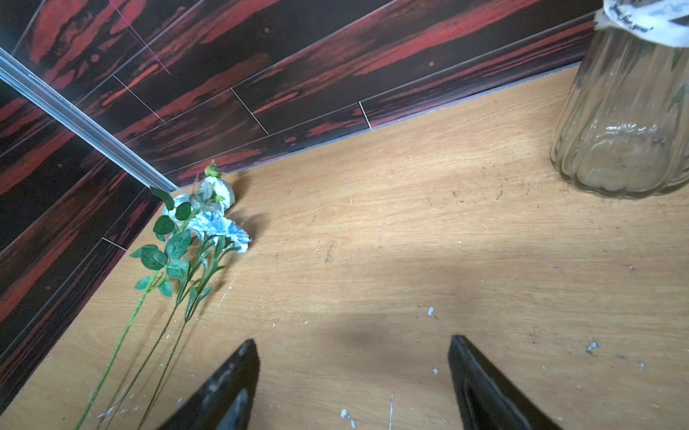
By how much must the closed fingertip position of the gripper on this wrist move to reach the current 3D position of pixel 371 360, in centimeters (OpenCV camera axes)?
(2.1, 7.7, 12.7)

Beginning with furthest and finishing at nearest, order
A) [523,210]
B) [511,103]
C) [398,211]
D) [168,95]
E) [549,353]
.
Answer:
1. [168,95]
2. [511,103]
3. [398,211]
4. [523,210]
5. [549,353]

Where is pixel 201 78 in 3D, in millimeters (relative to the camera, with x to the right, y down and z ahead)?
(-283, -243, 464)

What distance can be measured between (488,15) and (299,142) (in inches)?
15.03

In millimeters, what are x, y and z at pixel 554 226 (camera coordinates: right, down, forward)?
(190, 11, 223)

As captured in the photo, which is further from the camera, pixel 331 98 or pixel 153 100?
pixel 153 100

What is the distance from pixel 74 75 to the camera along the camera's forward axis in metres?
0.517

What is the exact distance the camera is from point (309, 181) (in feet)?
1.439

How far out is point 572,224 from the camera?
218mm

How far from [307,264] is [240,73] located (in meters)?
0.358

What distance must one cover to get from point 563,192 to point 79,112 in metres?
0.975

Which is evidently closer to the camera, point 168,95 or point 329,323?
point 329,323

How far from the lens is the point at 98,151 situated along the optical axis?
652mm

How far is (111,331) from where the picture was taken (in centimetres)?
43.2

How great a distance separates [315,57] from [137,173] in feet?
2.121

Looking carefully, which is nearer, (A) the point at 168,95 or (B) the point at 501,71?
(B) the point at 501,71

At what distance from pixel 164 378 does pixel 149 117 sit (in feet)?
1.751

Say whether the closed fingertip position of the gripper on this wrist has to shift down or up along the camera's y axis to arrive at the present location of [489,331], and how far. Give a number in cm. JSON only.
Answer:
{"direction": "down", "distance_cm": 4.0}

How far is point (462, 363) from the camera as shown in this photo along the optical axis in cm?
8.8

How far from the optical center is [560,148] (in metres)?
0.239

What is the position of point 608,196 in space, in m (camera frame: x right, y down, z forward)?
(0.236, -0.014, 0.218)

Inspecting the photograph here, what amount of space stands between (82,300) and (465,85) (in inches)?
37.50

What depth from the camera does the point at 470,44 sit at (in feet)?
1.152

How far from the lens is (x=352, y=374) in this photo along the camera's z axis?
0.222 meters

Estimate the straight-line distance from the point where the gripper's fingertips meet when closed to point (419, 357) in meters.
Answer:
0.144

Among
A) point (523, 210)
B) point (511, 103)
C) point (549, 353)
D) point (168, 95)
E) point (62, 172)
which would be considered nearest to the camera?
point (549, 353)

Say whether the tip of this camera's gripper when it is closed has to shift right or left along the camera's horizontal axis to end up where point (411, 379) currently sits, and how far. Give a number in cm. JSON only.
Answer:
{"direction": "right", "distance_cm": 5.2}
